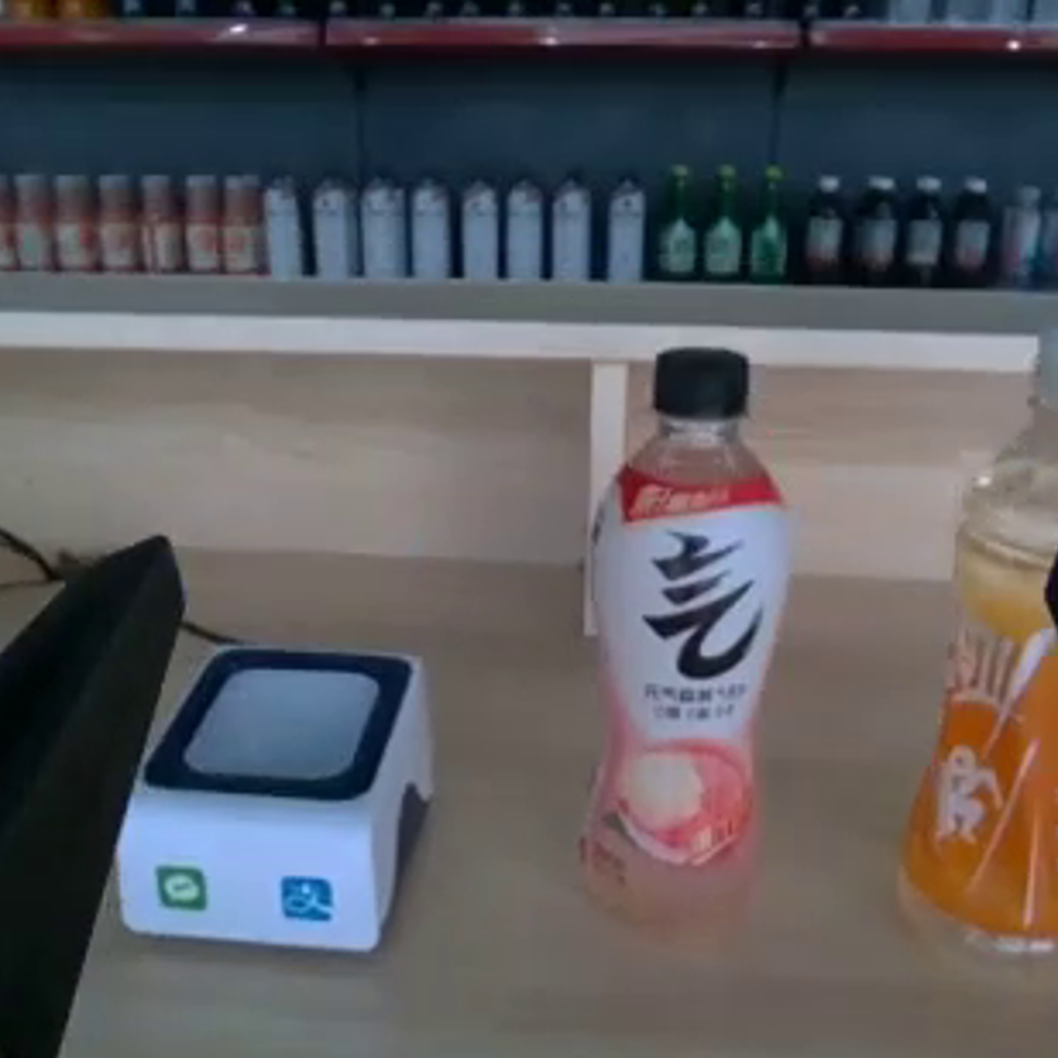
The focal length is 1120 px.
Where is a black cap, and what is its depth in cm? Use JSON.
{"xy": [702, 376], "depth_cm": 32.4}
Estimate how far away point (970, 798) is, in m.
0.375
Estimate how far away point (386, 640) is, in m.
0.631
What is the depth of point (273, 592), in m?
0.690
